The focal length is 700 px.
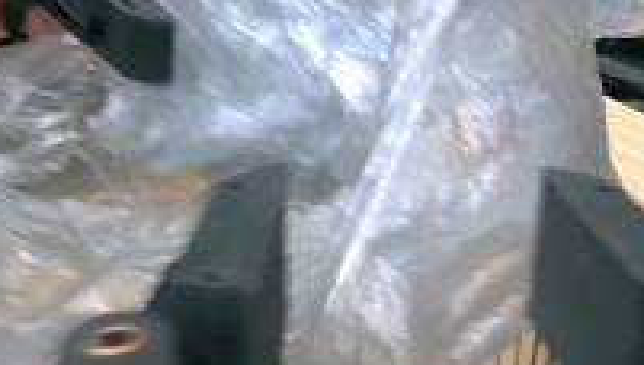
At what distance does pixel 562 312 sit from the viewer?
0.09 meters

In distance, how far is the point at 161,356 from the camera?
0.07m

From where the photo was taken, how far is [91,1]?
0.574ft

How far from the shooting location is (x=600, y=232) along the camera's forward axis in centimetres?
8.1

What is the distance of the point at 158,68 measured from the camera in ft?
0.59

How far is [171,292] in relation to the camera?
0.237ft

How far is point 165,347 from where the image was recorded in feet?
0.22

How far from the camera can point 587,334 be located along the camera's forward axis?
81 millimetres

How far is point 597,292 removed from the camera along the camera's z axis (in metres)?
0.08
